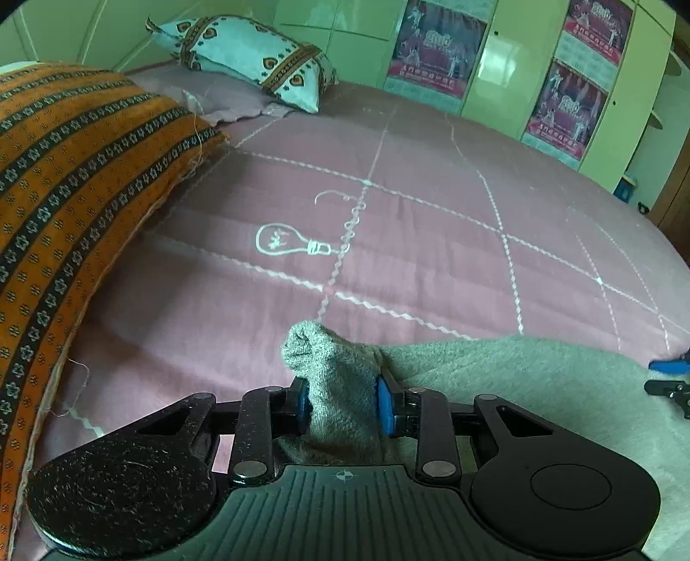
distance the pants seen at (495, 375) to point (504, 55): 1647 millimetres
distance from camera to the pants seen at (495, 375): 170 millimetres
point (504, 55) camera range: 1074 millimetres
distance point (330, 119) to point (170, 387): 465 millimetres
point (330, 119)-point (236, 135) closer to camera: point (236, 135)
